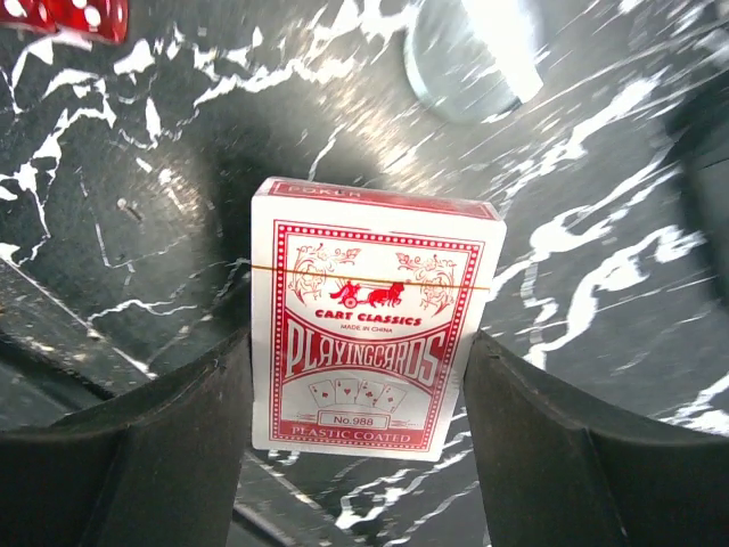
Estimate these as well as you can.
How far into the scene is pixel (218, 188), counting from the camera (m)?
Maybe 0.173 m.

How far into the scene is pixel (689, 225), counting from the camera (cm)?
Around 22.4 cm.

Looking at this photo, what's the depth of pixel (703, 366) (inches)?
It's roughly 10.2 in from the lens.

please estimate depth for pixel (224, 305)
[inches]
It's 7.5 in away.

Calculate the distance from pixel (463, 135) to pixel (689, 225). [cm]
Straight line: 13.4 cm.

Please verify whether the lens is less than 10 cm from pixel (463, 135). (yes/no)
no

